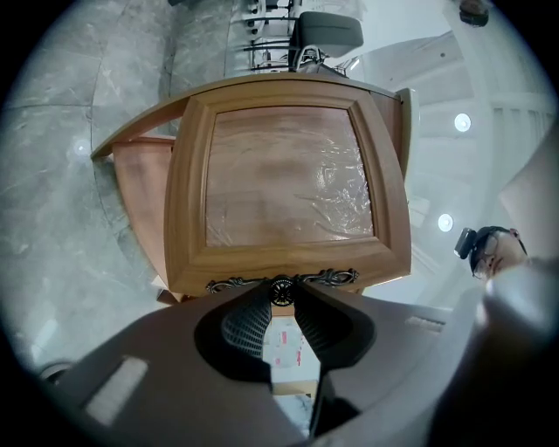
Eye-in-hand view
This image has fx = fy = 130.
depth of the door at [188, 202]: 13.2 cm
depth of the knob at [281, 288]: 9.7 cm
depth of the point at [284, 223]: 13.4 cm
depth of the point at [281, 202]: 13.6 cm
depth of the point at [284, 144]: 13.9 cm
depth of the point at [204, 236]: 13.6 cm
